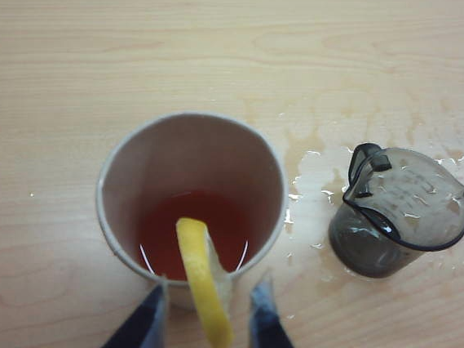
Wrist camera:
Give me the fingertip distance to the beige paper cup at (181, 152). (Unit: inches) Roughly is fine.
Roughly 4 in.

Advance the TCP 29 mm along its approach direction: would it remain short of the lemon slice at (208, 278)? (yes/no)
No.

